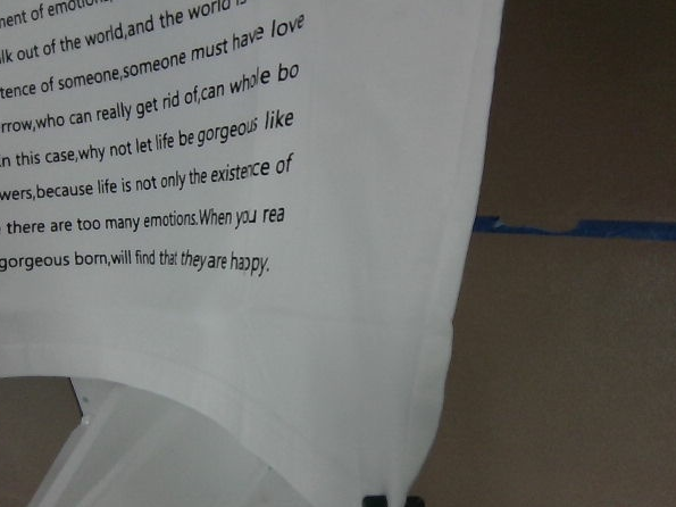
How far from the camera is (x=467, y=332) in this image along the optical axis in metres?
0.327

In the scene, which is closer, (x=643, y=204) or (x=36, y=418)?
(x=643, y=204)

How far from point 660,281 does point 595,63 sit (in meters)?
0.119

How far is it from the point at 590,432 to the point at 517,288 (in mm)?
104

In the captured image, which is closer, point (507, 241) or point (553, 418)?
point (507, 241)

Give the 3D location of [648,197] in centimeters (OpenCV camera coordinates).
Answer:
(15.9, -2.9, 26.6)

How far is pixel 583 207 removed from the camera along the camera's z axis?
0.278m

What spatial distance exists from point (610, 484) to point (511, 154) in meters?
0.221

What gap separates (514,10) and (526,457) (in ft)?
0.892

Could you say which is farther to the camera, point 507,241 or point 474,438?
point 474,438

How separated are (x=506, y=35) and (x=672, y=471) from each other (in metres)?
0.272

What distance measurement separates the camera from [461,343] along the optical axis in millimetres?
331

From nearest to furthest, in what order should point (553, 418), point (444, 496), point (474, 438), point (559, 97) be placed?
point (559, 97) → point (553, 418) → point (474, 438) → point (444, 496)

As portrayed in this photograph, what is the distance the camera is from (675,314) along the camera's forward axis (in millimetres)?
279

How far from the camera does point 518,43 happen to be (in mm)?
259

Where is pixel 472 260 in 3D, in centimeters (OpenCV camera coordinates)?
(7.9, 0.4, 30.8)

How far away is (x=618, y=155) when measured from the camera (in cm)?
26.3

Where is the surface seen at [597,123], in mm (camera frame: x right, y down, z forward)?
(131, -66, 261)

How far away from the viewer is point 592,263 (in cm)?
28.5

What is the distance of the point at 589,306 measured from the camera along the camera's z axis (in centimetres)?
29.4

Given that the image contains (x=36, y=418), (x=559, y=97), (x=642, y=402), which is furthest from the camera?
(x=36, y=418)

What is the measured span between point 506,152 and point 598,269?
0.268 feet

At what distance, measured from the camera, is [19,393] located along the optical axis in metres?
0.496
